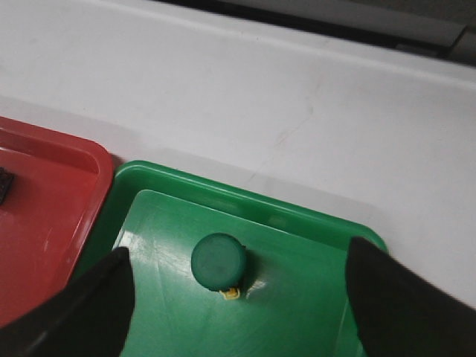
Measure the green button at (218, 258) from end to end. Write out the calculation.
Physical size ≈ 3.7 cm
Opposite edges: (218, 233), (218, 290)
Apparent size = 290 - 233 = 57 px
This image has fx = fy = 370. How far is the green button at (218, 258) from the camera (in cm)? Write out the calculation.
Distance from the camera = focal length * physical size / apparent size = 370 * 3.7 / 57 = 24.0 cm
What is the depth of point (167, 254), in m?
0.330
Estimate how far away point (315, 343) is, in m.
0.295
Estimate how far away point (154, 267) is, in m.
0.327
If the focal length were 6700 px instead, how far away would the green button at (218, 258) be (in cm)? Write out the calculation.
Distance from the camera = focal length * physical size / apparent size = 6700 * 3.7 / 57 = 434.9 cm
